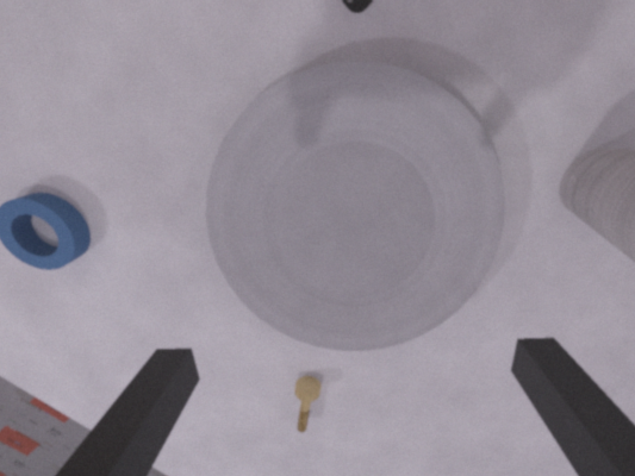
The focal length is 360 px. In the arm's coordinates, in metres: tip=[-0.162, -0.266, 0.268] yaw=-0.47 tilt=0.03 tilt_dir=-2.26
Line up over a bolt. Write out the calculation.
Bolt: pixel (306, 394)
Spot straight below the gripper: (350, 209)
Offset right in the image ~ -0.043 m
Offset up in the image ~ -0.160 m
Image right, in the arm's axes = (cos(yaw), sin(yaw)) = (cos(-0.47), sin(-0.47)) = (0.892, -0.453)
Image up, in the arm's axes = (-sin(yaw), cos(yaw)) = (0.453, 0.892)
Move = offset right * image right + offset up * image up = -0.043 * (0.892, -0.453) + (-0.160) * (0.453, 0.892) = (-0.111, -0.123) m
Goal = tip + move = (-0.162, -0.266) + (-0.111, -0.123) = (-0.273, -0.389) m
Length of the move = sqrt((-0.111)**2 + (-0.123)**2) = 0.166 m
Already lined up (within 0.02 m)? 0.166 >= 0.02, so no
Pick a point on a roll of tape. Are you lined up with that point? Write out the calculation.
Roll of tape: pixel (30, 242)
Spot straight below the gripper: (350, 209)
Offset right in the image ~ -0.241 m
Offset up in the image ~ -0.015 m
Image right, in the arm's axes = (cos(yaw), sin(yaw)) = (cos(-0.47), sin(-0.47)) = (0.892, -0.453)
Image up, in the arm's axes = (-sin(yaw), cos(yaw)) = (0.453, 0.892)
Move = offset right * image right + offset up * image up = -0.241 * (0.892, -0.453) + (-0.015) * (0.453, 0.892) = (-0.222, 0.096) m
Goal = tip + move = (-0.162, -0.266) + (-0.222, 0.096) = (-0.384, -0.170) m
Length of the move = sqrt((-0.222)**2 + 0.096**2) = 0.242 m
Lined up (within 0.02 m)? 0.242 >= 0.02, so no
